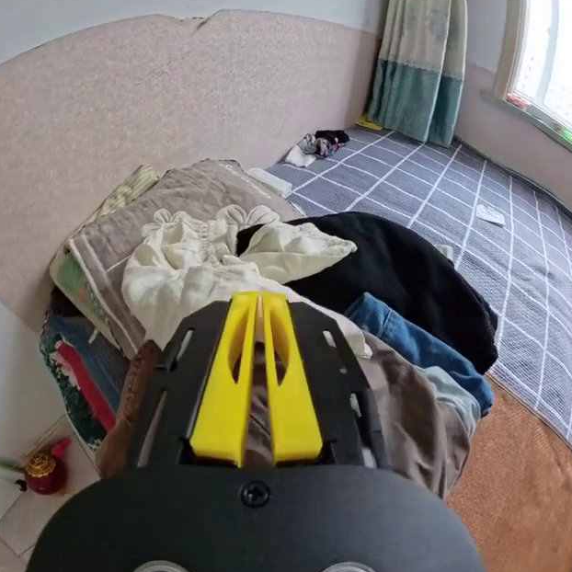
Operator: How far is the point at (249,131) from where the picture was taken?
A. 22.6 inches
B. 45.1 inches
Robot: B.
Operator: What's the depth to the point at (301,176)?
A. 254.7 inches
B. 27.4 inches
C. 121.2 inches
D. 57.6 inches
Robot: D.
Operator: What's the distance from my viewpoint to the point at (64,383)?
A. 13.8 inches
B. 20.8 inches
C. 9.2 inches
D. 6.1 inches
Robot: B.
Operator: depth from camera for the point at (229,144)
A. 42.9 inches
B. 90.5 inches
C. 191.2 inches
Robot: A.
